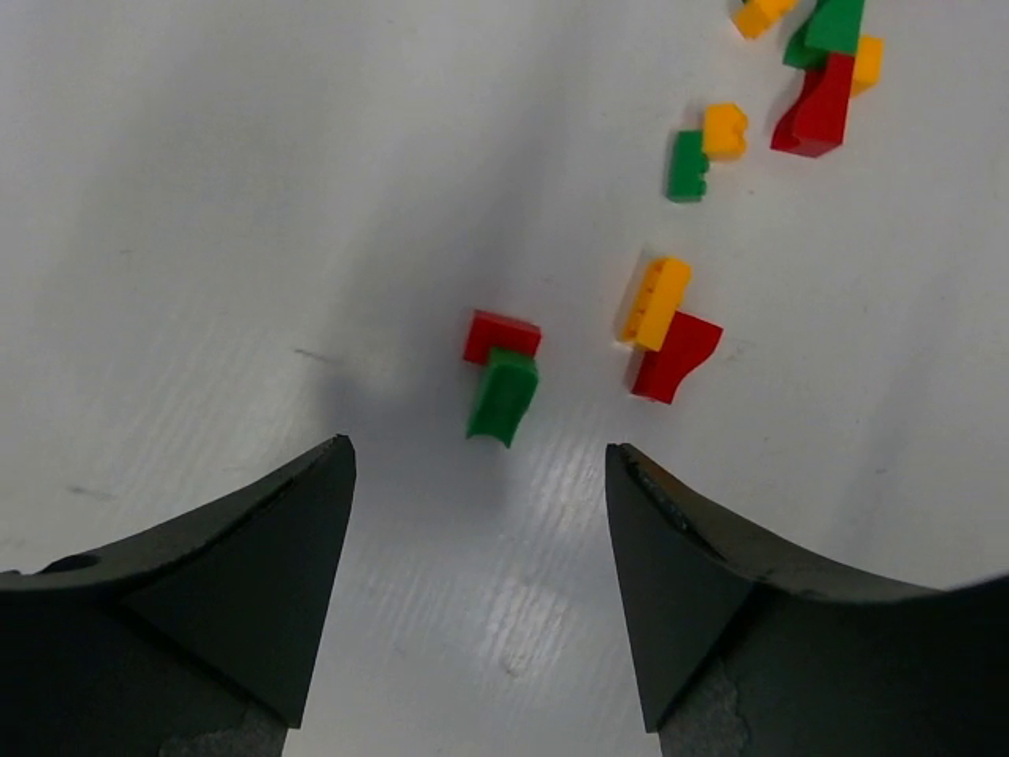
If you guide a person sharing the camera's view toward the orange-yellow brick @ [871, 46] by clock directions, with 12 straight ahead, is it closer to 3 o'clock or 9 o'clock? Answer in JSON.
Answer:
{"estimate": "3 o'clock"}
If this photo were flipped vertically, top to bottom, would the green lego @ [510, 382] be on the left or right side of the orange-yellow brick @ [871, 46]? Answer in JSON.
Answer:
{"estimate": "left"}
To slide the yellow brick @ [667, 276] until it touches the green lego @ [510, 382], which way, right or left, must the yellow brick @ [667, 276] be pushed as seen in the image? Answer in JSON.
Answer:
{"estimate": "left"}
